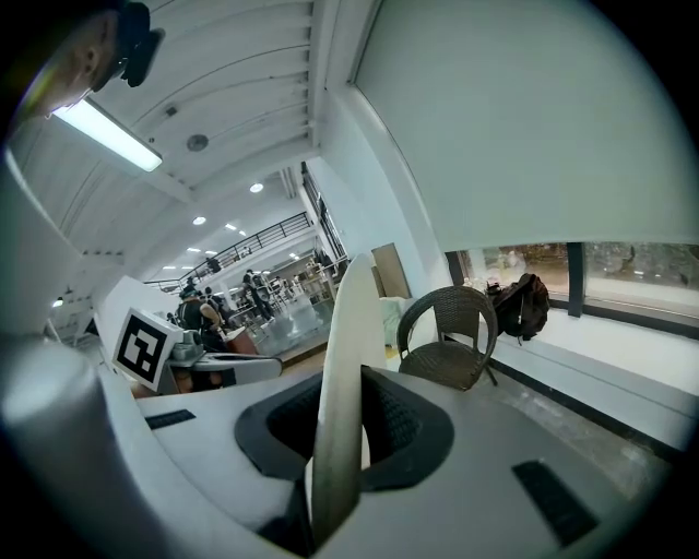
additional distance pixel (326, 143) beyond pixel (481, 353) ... 1.107 m.
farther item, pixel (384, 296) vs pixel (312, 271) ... Pixel (312, 271).
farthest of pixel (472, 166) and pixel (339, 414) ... Pixel (472, 166).
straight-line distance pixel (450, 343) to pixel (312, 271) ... 3.524 m.
